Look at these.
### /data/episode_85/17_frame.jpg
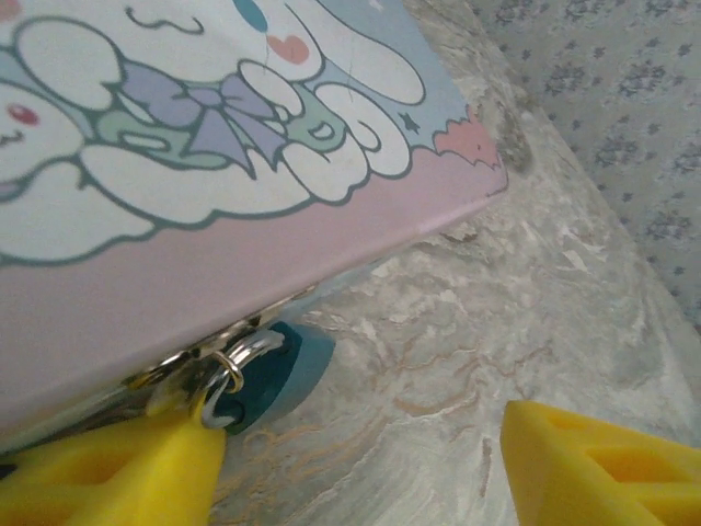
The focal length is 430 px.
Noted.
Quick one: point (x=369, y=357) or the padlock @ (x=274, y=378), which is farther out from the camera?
Point (x=369, y=357)
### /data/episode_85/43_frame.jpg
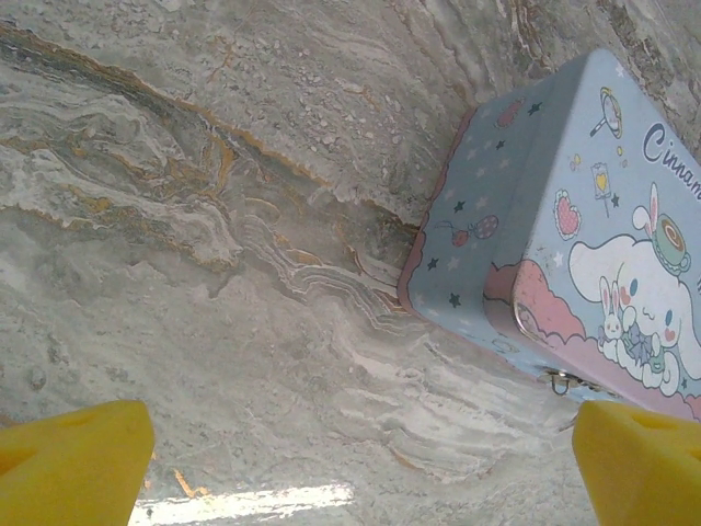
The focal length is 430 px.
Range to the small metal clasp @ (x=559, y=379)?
20.9 centimeters
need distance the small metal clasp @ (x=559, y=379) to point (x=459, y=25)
19.7 centimeters
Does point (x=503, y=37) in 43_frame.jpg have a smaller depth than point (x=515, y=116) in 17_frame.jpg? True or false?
True
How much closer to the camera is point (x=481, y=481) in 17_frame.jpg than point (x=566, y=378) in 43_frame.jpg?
3.7 centimeters
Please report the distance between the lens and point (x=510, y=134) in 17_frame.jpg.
41.1 centimeters
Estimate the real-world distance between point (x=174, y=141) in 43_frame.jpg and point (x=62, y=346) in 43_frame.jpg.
8.3 centimeters
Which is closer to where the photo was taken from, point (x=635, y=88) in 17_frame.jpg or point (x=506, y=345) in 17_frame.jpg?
Point (x=506, y=345) in 17_frame.jpg
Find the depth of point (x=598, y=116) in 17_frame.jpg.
53.5 centimeters
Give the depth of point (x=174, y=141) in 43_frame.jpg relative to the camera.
16.3 centimeters
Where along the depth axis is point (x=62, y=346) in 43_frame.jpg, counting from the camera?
14.5 centimeters
